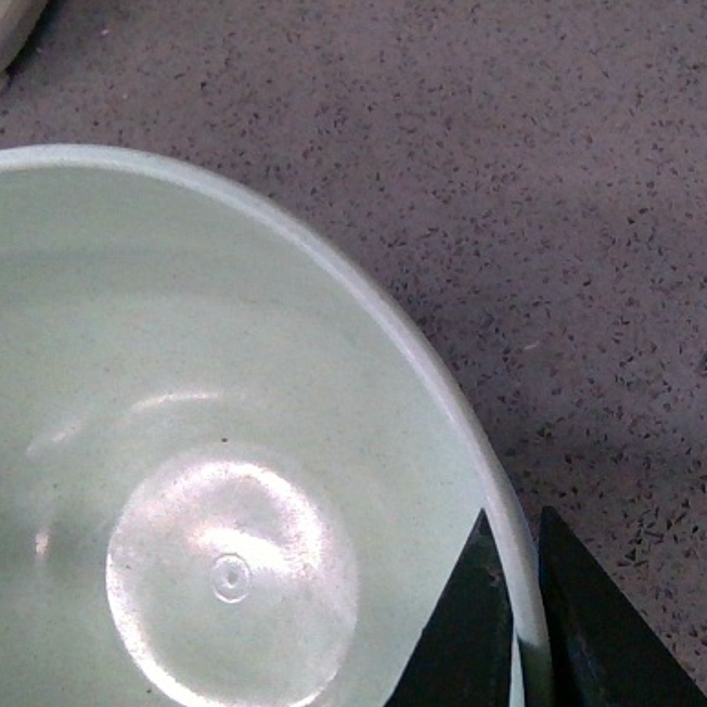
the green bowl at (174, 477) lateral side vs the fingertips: Left
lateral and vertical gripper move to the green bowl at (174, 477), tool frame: 6.2 centimetres left, then 2.5 centimetres down
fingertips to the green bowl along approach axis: 4.1 centimetres
